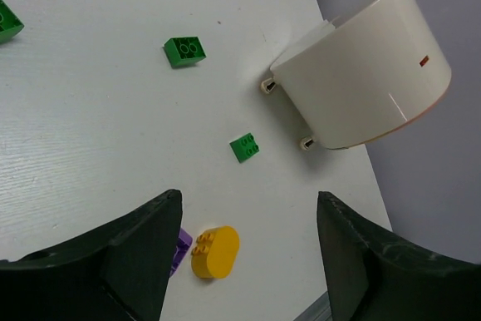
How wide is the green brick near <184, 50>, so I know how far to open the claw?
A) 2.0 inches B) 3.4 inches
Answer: A)
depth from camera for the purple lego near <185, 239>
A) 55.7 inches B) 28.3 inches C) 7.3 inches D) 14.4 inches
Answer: D)
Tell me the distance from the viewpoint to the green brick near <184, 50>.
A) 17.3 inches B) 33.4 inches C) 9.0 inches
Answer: A)
